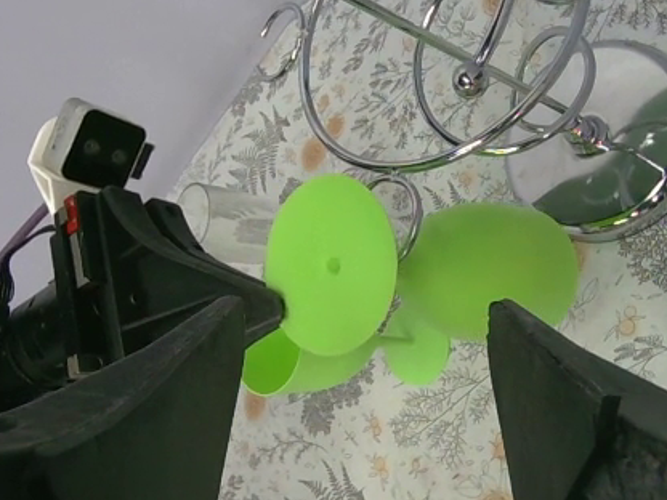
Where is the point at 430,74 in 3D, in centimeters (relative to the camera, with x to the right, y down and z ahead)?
(9.2, -16.7, 58.8)

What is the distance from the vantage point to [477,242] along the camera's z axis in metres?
0.327

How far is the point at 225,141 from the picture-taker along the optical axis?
0.843 metres

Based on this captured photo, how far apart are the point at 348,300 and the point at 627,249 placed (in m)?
0.268

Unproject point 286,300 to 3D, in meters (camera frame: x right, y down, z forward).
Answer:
(-0.020, 0.022, 0.276)

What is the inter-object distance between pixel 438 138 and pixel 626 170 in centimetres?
18.9

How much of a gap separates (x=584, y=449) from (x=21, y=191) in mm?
914

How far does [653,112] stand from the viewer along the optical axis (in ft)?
1.350

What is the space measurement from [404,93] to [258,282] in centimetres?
37.8

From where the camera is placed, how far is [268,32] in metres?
0.791

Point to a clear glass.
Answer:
(215,218)

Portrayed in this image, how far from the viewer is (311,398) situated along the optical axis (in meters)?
0.652

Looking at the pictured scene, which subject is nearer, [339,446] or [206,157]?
[339,446]

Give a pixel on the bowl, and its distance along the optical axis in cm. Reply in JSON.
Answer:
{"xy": [491, 273], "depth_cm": 32.4}

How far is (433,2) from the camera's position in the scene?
0.597 m

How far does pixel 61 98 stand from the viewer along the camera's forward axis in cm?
77.3

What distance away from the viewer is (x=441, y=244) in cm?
33.5

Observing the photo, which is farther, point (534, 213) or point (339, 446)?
point (339, 446)

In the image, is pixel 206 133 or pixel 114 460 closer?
pixel 114 460
